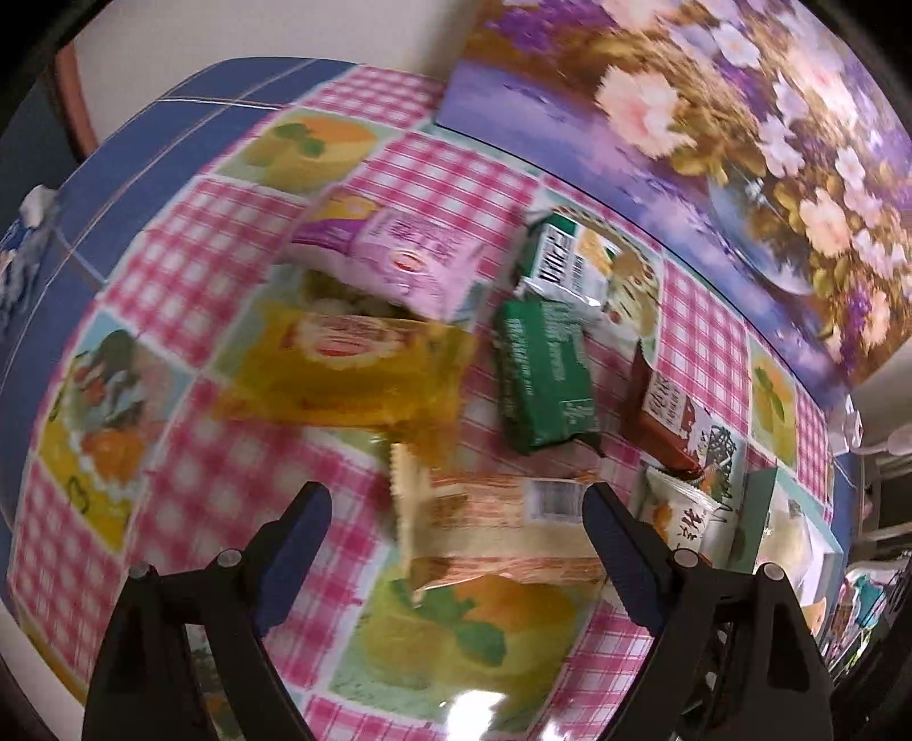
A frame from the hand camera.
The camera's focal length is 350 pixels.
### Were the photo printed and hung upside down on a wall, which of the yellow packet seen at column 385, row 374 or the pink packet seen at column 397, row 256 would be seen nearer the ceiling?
the yellow packet

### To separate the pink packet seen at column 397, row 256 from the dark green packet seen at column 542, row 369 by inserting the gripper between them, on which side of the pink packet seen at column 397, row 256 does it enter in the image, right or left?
right

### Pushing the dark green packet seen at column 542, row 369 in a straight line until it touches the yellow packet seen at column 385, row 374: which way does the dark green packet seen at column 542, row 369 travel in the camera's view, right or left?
left

